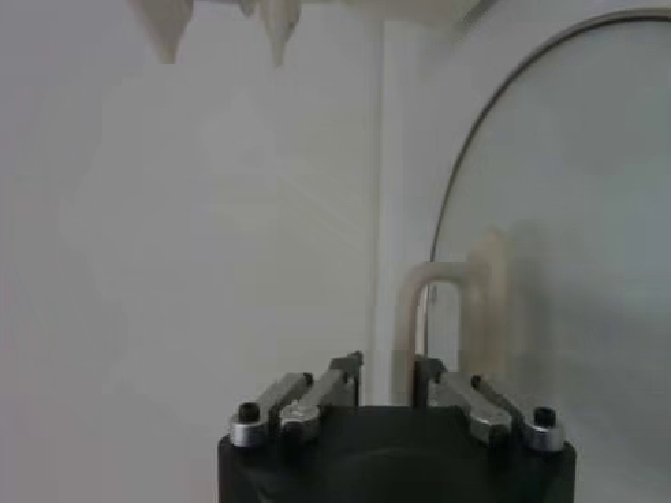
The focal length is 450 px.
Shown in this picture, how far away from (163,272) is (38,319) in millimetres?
146

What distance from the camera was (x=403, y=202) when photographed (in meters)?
0.446

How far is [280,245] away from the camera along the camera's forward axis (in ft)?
1.797

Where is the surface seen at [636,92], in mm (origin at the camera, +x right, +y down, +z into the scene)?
(119, -63, 169)

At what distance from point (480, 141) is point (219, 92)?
14.04 inches

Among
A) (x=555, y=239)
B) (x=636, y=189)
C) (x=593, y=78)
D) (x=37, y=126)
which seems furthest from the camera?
(x=37, y=126)

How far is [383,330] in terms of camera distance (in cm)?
50.6

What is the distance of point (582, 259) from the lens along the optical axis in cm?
19.7

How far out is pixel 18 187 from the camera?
0.527 metres

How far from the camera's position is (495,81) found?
10.78 inches

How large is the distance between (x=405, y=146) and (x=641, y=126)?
295 mm

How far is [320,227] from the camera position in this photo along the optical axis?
0.550m

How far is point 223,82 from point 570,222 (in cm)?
45.2

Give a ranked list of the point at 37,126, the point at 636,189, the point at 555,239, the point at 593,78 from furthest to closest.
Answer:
the point at 37,126, the point at 555,239, the point at 593,78, the point at 636,189

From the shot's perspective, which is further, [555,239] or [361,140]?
[361,140]

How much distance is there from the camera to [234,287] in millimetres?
545

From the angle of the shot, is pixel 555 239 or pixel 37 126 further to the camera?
pixel 37 126

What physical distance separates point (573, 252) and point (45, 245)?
548mm

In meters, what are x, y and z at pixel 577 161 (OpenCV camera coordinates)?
(0.113, -0.042, 0.201)

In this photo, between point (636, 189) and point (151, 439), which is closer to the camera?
point (636, 189)

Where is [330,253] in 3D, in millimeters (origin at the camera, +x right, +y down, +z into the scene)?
(-6, 3, 551)

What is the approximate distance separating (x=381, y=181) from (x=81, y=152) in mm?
345

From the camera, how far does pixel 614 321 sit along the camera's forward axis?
177 millimetres
